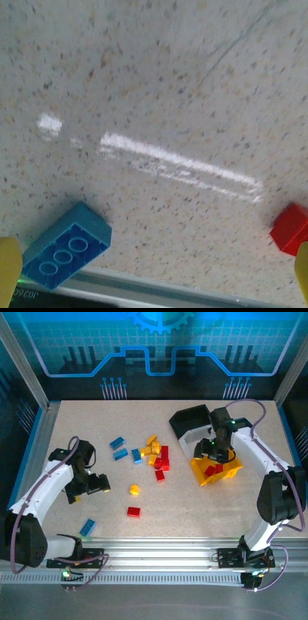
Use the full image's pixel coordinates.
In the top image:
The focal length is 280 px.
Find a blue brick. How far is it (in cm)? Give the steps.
Pixel: (68, 245)
Edges: (31, 279), (102, 217)
Span in the image = √((102 - 31)² + (279 - 217)²) = 94 px
Physical span ≈ 6.8 cm
Distance = focal length · physical span / span in the image = 280 · 6.8 / 94 = 20.3 cm
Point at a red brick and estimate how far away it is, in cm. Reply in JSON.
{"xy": [307, 228], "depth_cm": 19.6}
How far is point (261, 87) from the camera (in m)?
0.17
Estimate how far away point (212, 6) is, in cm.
14.7
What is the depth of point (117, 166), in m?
0.19
